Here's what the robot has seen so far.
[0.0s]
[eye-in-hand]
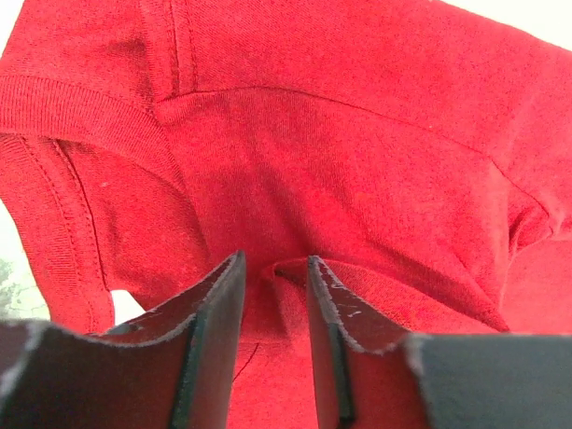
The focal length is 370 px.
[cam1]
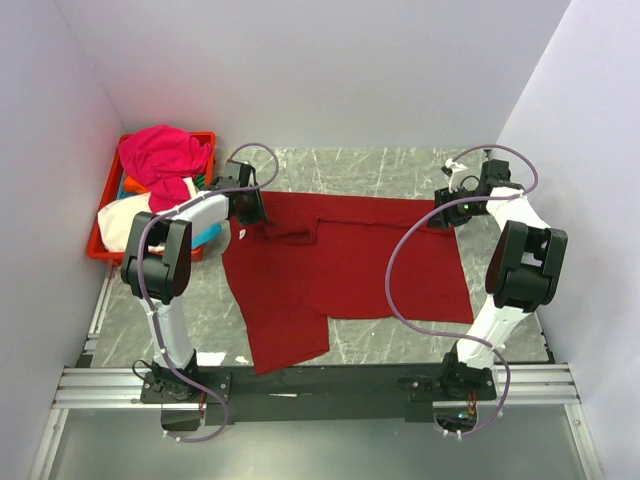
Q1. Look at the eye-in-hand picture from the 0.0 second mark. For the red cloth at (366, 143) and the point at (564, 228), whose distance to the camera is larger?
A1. the point at (564, 228)

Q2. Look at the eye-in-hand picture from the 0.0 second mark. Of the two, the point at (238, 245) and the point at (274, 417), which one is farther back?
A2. the point at (274, 417)

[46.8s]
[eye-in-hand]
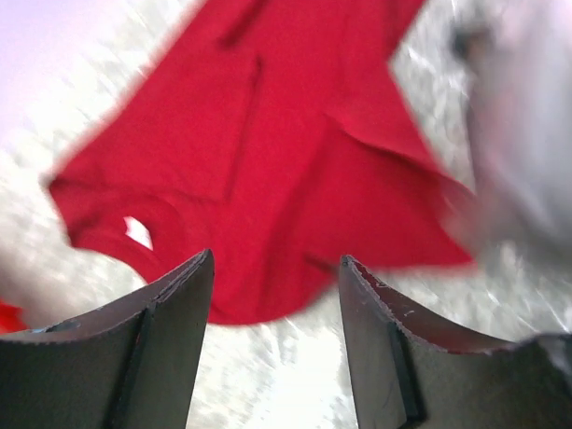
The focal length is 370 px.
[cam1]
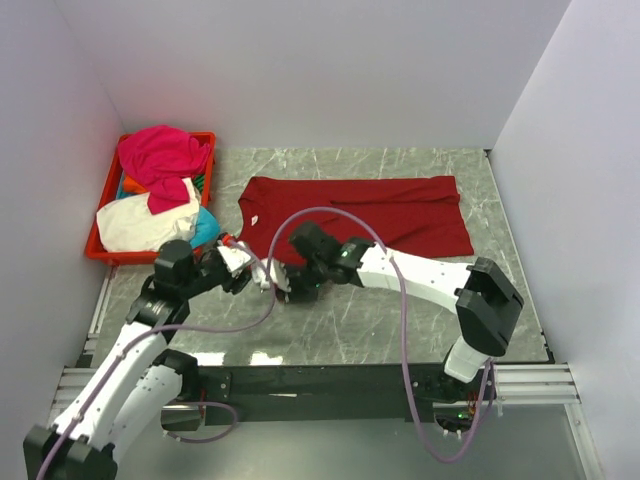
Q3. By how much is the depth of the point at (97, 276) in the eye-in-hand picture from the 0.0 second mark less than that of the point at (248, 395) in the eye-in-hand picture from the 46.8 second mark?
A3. 14.8 cm

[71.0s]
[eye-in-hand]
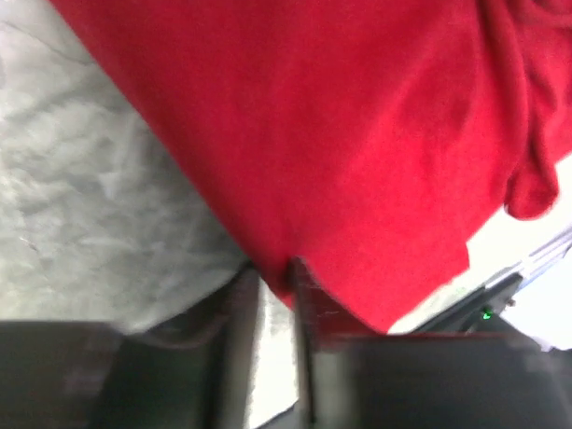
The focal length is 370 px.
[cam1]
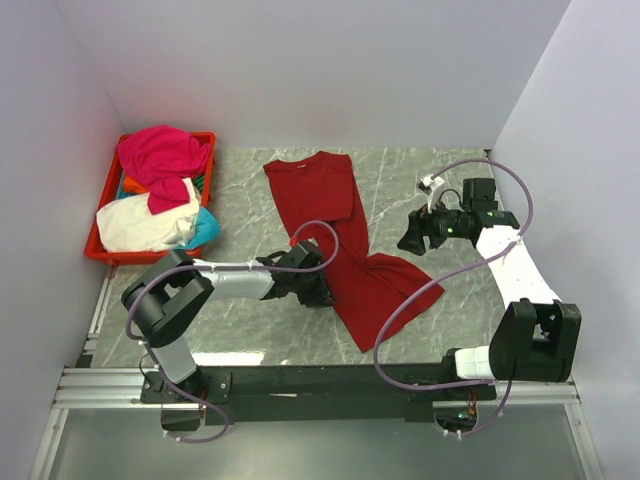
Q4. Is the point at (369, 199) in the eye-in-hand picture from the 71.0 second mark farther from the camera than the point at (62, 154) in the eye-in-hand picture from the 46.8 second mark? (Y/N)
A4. N

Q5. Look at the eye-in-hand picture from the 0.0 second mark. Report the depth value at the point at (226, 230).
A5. about 15.9 cm

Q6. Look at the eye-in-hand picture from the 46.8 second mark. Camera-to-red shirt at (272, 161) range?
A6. about 37.0 cm

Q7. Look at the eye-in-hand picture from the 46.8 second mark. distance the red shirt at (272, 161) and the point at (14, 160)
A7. about 38.0 cm

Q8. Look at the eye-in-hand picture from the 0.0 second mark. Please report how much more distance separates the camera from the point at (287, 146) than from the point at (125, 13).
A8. about 3.3 cm

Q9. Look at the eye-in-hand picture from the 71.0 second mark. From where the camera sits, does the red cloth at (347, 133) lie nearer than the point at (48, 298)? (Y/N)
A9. N

